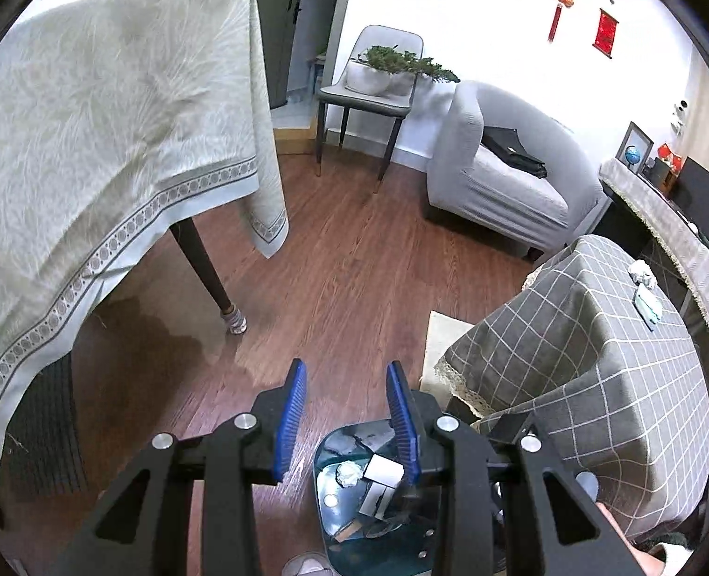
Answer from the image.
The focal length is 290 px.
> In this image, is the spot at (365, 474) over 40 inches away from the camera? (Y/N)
N
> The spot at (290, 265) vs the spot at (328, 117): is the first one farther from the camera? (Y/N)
N
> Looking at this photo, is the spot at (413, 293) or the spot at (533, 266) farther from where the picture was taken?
The spot at (533, 266), I'd say.
